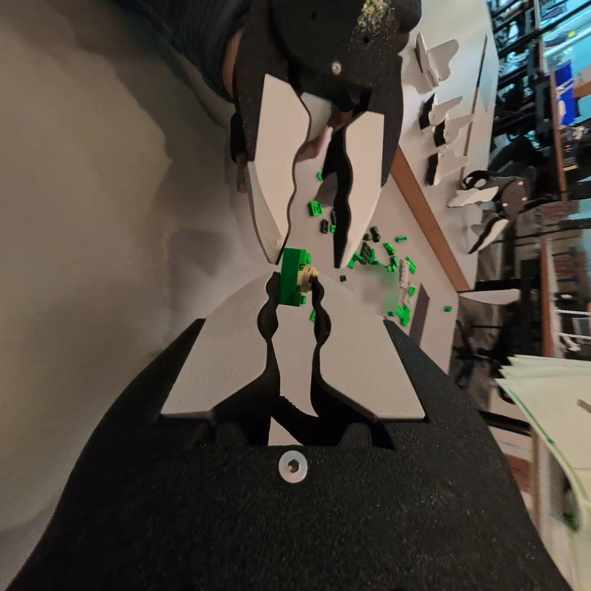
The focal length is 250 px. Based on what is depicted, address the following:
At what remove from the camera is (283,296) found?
139mm

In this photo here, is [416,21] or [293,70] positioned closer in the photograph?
[293,70]

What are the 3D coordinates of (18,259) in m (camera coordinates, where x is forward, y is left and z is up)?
(0.134, 0.149, 0.019)

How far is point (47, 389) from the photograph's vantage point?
13.8 cm

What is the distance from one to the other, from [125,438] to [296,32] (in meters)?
0.175

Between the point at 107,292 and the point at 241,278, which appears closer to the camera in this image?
the point at 107,292

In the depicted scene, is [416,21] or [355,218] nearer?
[355,218]

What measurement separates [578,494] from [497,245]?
4.990m

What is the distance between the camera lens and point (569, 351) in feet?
5.127

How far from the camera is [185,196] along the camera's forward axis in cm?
19.3

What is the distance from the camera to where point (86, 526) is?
0.044 meters

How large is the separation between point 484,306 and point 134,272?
4.019m

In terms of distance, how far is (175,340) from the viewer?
0.274 ft

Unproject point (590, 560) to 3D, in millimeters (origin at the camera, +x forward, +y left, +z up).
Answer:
(214, -255, -229)

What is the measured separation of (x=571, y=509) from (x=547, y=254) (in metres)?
1.958

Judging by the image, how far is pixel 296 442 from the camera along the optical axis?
249 millimetres

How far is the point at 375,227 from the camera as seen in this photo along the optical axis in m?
0.359

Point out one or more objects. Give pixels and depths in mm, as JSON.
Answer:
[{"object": "small green brick assembly", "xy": [291, 275], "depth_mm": 138}]
